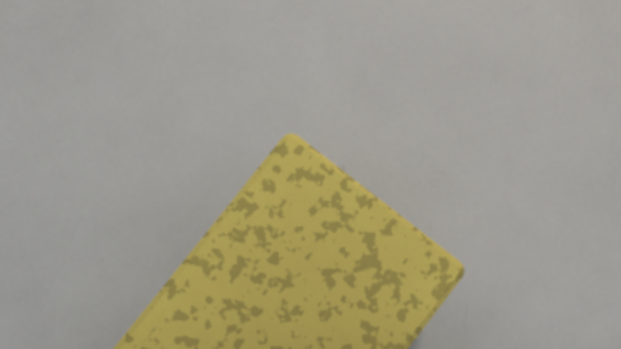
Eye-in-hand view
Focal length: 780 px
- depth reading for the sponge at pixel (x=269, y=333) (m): 0.23
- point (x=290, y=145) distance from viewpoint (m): 0.24
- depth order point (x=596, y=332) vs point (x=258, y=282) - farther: point (x=596, y=332)
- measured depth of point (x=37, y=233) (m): 0.27
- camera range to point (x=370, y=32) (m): 0.29
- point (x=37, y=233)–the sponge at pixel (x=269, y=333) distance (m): 0.09
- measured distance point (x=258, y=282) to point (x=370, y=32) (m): 0.11
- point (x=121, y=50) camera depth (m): 0.28
